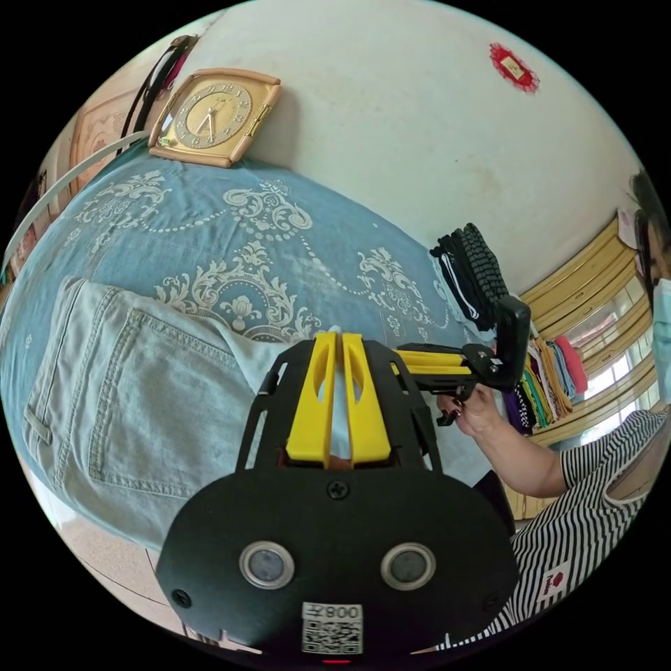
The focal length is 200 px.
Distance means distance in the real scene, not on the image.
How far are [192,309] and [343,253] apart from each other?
39.4 centimetres

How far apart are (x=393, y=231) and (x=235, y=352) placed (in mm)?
830

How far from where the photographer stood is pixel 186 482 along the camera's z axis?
5.32 inches

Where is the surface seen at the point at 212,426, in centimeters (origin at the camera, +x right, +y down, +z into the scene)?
(-13.8, 9.3, 18.0)

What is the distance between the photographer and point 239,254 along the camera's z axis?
33.4 centimetres

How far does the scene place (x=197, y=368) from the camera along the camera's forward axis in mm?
186

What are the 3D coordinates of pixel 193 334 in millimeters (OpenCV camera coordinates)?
(-170, -8, 196)

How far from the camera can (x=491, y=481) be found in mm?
407

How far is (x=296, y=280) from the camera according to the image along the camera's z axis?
378mm

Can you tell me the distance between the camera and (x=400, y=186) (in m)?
0.670

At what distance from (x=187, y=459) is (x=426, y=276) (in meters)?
0.883

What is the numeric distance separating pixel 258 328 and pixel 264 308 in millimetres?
40

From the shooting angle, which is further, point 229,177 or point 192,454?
point 229,177

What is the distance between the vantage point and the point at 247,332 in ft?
0.924

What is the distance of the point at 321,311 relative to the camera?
0.374 meters

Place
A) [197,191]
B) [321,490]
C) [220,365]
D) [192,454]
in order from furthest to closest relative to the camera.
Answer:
[197,191] → [220,365] → [192,454] → [321,490]

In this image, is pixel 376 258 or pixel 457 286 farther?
pixel 457 286

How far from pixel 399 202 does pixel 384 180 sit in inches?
4.95

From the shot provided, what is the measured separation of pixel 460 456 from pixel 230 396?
48.5 cm

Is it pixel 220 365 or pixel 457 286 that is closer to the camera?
pixel 220 365

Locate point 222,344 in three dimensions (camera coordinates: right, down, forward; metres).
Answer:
(-0.142, 0.005, 0.218)

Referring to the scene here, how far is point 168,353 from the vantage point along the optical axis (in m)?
0.166

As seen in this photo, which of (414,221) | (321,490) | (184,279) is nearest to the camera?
(321,490)
